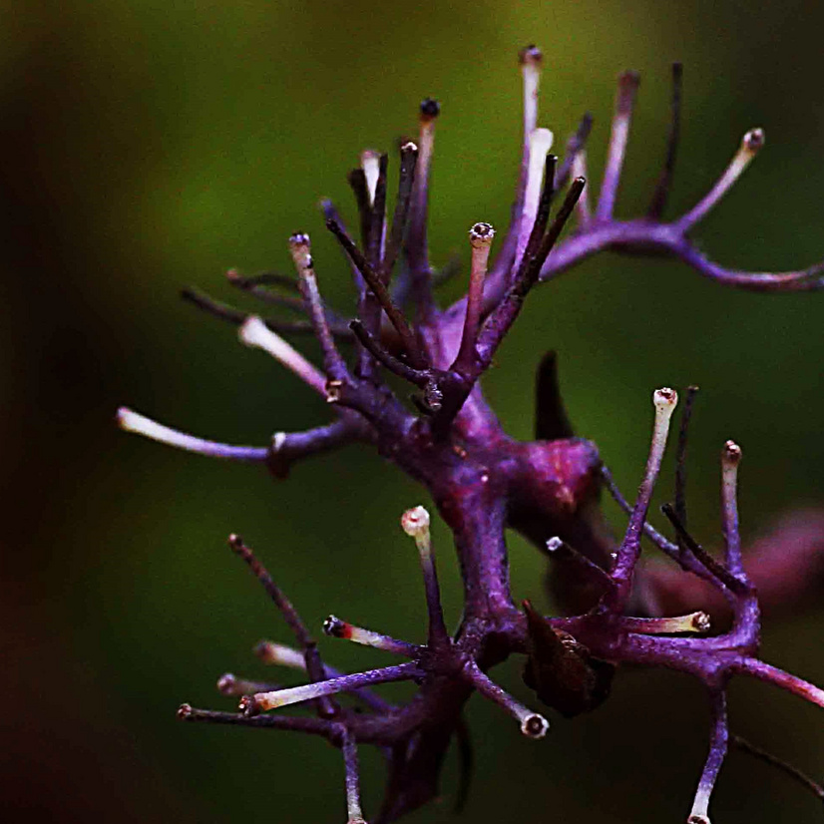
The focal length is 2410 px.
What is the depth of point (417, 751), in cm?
8.8
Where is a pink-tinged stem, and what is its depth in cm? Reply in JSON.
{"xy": [801, 689], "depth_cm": 8.3}
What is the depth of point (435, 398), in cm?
8.5
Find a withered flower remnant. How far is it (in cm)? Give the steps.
Position in the image: (492, 472)
Edge pixels: (458, 799), (533, 46)
Apparent size = √((533 - 458)² + (799 - 46)²) = 757 px
Physical size ≈ 2.8 cm
Distance = focal length × physical size / apparent size = 2410 × 2.8 / 757 = 8.9 cm
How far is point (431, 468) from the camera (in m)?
0.09
